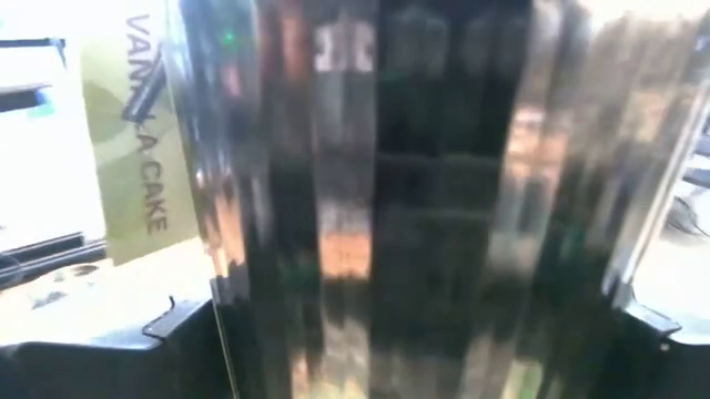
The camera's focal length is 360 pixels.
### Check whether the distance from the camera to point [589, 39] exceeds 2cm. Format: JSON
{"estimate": true}

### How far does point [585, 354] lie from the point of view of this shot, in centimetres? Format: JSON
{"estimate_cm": 6.3}

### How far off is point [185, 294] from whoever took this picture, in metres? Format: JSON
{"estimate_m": 0.074}

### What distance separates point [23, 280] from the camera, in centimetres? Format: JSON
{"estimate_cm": 48.9}

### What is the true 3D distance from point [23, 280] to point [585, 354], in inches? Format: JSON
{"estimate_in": 26.2}

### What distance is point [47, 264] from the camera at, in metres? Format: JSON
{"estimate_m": 0.503}

